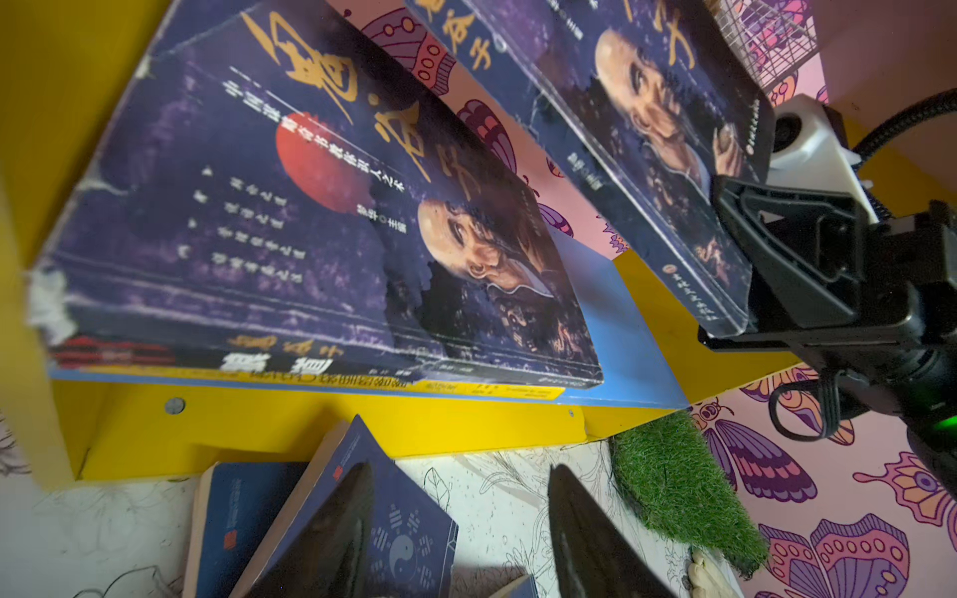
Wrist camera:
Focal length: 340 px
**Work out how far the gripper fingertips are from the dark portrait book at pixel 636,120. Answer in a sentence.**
The dark portrait book at pixel 636,120 sits 14.0 cm from the gripper's fingertips.

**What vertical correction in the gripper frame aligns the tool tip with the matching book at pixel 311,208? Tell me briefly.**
It's 6.3 cm up in the gripper's frame.

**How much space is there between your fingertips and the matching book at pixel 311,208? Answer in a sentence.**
The distance from the fingertips to the matching book at pixel 311,208 is 9.0 cm.

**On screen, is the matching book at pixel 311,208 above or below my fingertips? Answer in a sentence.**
In the picture, the matching book at pixel 311,208 is above the fingertips.

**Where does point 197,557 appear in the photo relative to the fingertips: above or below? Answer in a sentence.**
Point 197,557 appears below the fingertips in the photo.

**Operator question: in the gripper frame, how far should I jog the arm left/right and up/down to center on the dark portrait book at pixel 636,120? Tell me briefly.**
It's 6.9 cm right and 8.5 cm up.

